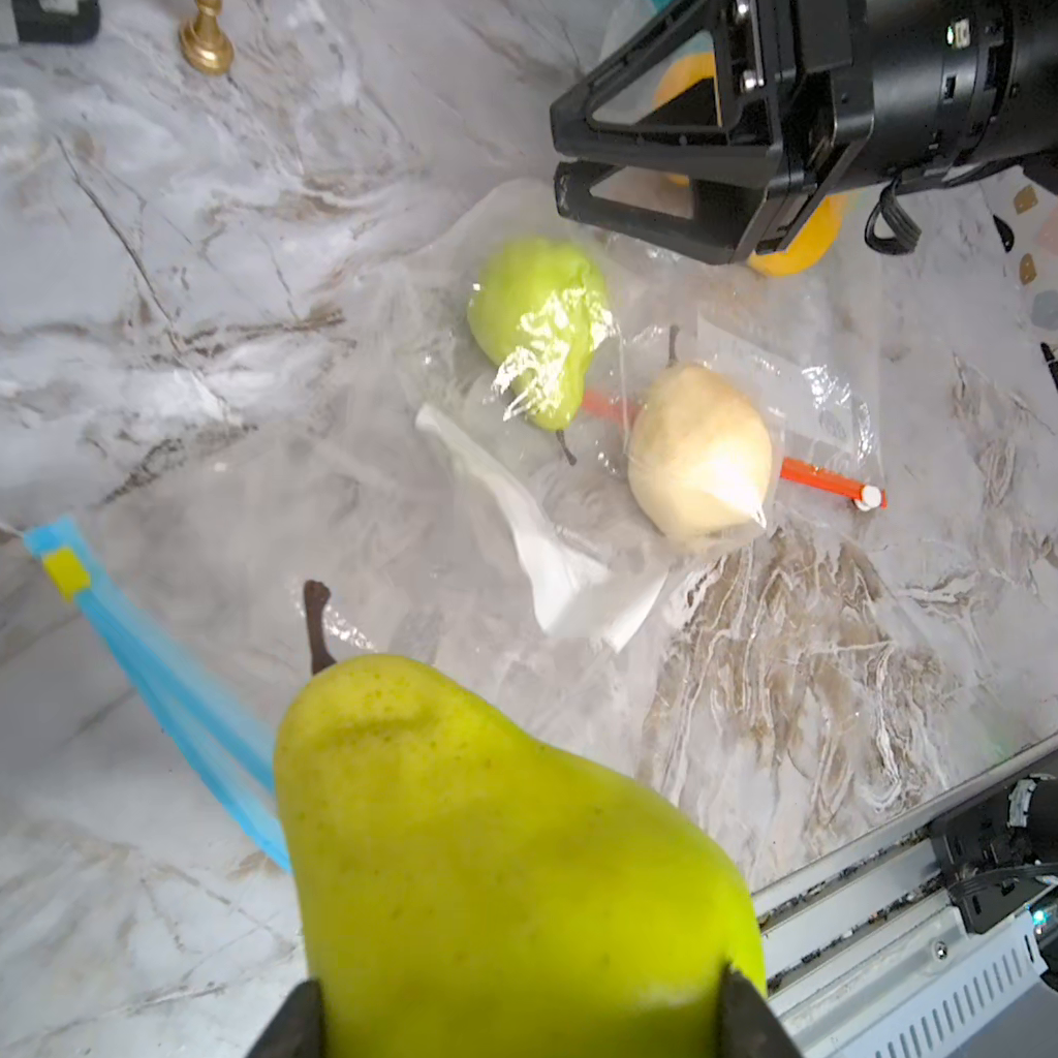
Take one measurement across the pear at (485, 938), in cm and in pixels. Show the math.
True size ≈ 6.2 cm
Edge pixels: (309, 965), (751, 898)
Size in pixels = √((751 - 309)² + (965 - 898)²) = 447 px
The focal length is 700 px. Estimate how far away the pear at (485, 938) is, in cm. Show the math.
Distance = focal length × true size / size in pixels = 700 × 6.2 / 447 = 9.7 cm
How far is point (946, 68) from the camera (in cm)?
22.9
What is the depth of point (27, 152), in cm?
30.1
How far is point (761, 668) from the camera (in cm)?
41.9
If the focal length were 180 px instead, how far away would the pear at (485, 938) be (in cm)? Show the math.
Distance = focal length × true size / size in pixels = 180 × 6.2 / 447 = 2.5 cm
